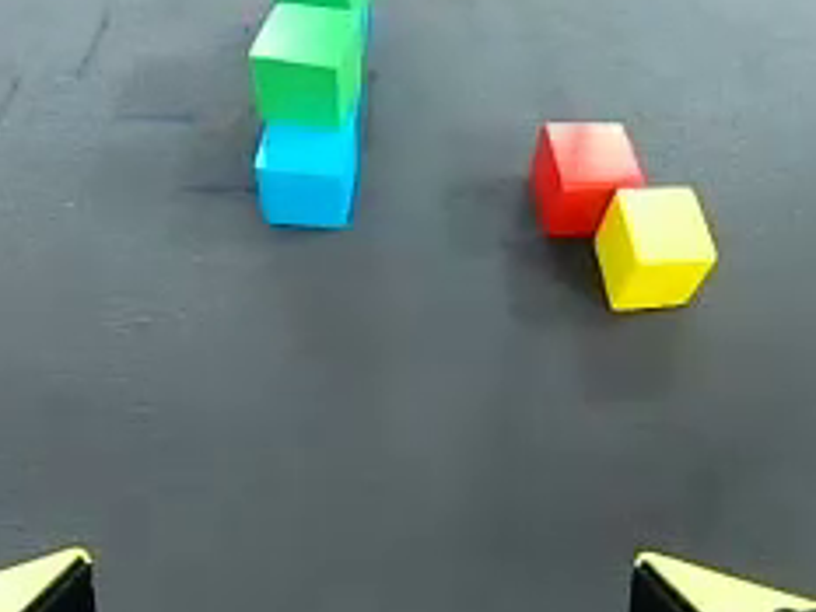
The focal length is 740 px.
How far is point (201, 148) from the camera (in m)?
0.284
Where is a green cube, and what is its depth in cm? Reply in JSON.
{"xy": [306, 61], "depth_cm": 22.4}
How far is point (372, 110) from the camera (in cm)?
29.3
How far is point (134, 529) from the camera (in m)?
0.207
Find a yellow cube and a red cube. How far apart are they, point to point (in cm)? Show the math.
Yellow cube: pixel (656, 246), depth ≈ 22.2 cm
Red cube: pixel (586, 159), depth ≈ 24.1 cm
Offset in the image plane ≈ 3.5 cm
Depth offset = 24.1 − 22.2 = 1.9 cm
Straight-line distance = √(offset in the image plane² + depth offset²) = √(3.5² + 1.9²) = 4.0 cm
